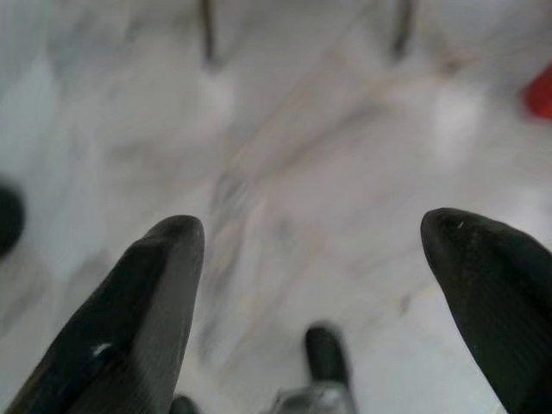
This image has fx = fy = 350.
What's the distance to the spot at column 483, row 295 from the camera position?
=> Roughly 2.9 in from the viewpoint.
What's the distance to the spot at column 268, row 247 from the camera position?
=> Roughly 28.8 in from the viewpoint.
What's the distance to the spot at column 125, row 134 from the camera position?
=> Roughly 34.2 in from the viewpoint.
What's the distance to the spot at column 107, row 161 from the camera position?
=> Roughly 34.1 in from the viewpoint.
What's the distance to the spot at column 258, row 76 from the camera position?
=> Roughly 33.7 in from the viewpoint.
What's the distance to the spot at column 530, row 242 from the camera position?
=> Roughly 2.7 in from the viewpoint.
